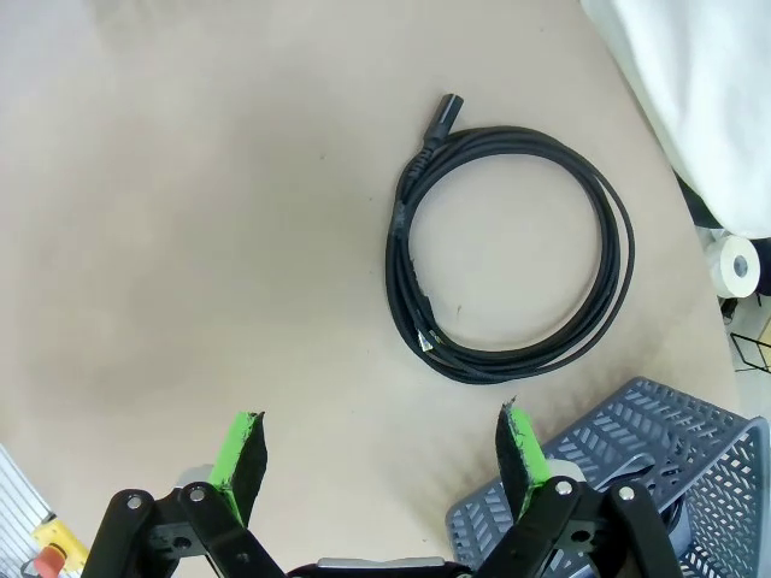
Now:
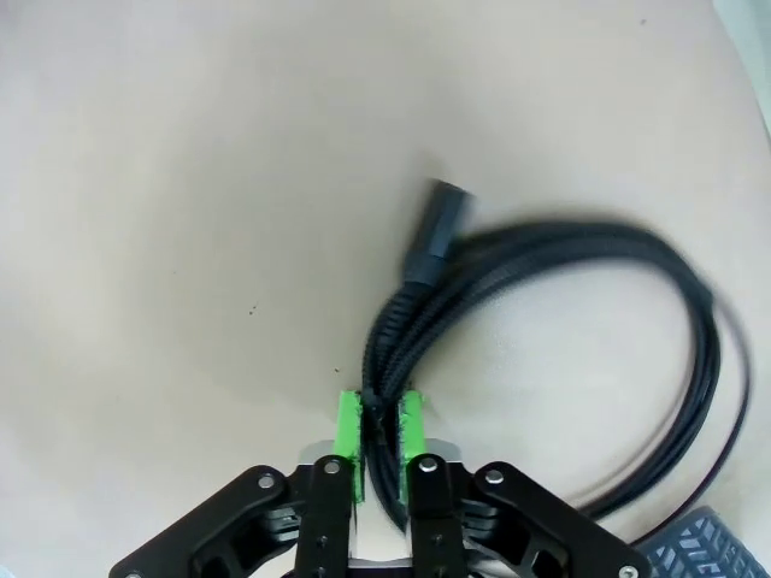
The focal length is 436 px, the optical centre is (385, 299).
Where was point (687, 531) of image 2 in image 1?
[630, 390]
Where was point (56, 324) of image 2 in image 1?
[186, 166]
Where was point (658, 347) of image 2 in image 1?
[575, 214]
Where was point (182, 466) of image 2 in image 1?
[255, 278]
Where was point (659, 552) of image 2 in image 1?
[614, 409]
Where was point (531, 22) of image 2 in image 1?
[490, 31]
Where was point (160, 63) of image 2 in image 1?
[299, 26]
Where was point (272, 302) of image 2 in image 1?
[346, 155]
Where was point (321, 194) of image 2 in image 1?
[380, 101]
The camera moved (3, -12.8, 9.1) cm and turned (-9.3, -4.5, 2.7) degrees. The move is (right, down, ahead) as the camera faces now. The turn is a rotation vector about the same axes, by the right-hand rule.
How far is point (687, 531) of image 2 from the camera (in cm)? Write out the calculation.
Same point in image 1: (630, 390)
Lens distortion: too large to triangulate
Depth: about 19.2 cm
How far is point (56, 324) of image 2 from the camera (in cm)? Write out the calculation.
Same point in image 1: (186, 166)
Lens distortion: too large to triangulate
Depth: about 14.8 cm
